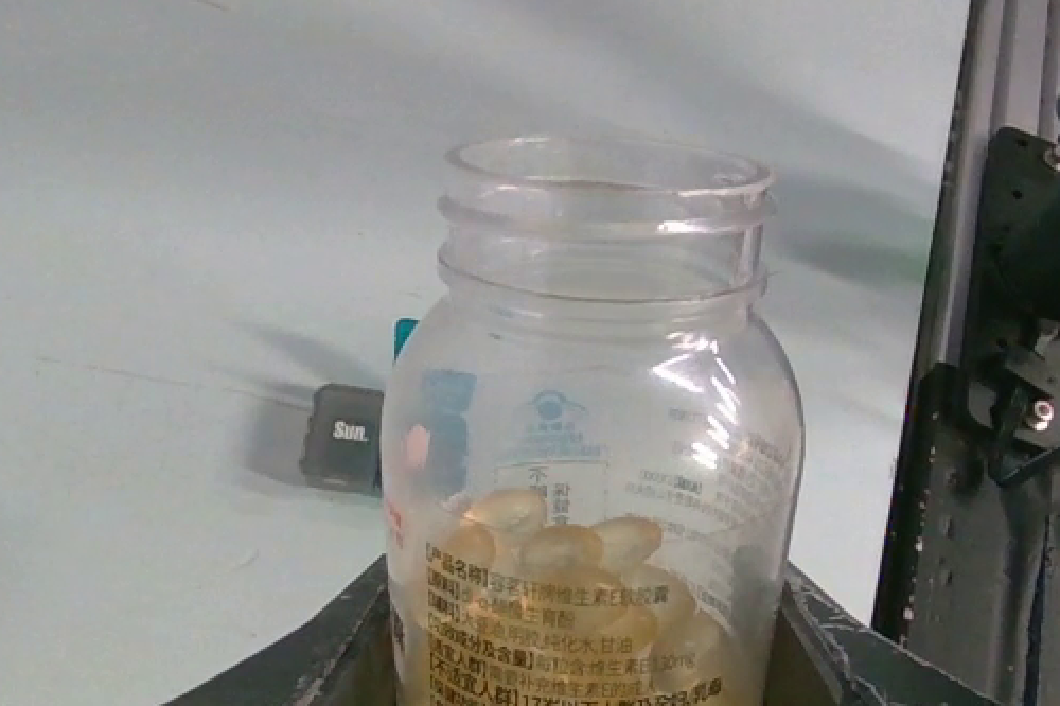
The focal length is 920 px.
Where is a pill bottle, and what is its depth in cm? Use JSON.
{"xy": [592, 403], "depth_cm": 9.1}
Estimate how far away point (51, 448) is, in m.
0.344
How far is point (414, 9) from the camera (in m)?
0.472
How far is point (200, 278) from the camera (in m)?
0.385
